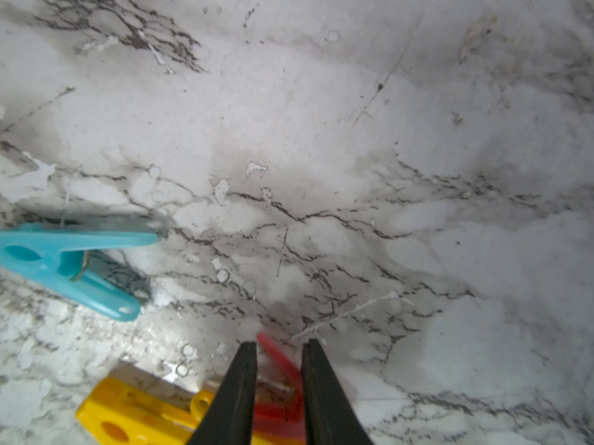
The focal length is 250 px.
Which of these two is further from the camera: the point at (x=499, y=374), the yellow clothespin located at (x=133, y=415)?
The point at (x=499, y=374).
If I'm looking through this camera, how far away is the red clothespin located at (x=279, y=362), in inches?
Approximately 4.2 in.
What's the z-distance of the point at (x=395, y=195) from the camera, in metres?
Approximately 0.112 m.
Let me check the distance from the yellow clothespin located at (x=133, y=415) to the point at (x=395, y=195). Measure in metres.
Approximately 0.131 m.
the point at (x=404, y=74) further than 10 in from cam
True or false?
False.
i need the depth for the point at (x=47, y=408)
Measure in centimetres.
Approximately 9.4 cm.
